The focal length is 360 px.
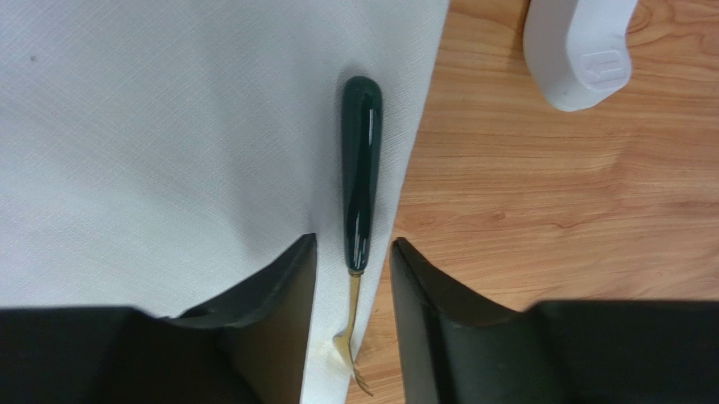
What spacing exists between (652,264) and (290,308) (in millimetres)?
344

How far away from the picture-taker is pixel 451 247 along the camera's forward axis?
197mm

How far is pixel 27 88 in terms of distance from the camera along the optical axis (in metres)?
0.10

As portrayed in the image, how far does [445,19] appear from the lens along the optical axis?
12.2cm

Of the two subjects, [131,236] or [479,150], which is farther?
[479,150]

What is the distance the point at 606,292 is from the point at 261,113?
12.83 inches

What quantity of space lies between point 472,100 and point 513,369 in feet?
0.41

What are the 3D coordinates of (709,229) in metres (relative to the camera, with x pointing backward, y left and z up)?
(-0.301, -0.297, -0.024)

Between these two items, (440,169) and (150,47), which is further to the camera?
(440,169)

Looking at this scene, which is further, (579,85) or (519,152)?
(519,152)

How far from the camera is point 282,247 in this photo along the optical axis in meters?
0.16

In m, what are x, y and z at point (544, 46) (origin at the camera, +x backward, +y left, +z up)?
(-0.126, -0.066, 0.054)

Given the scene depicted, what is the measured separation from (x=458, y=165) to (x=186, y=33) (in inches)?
4.62

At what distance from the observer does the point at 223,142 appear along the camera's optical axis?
0.12m

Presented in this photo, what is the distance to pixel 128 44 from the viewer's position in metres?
0.10

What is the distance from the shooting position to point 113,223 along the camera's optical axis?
0.409ft

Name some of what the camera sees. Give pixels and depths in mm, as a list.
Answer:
- fork (361,181): 137 mm

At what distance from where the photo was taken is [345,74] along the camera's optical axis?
122mm
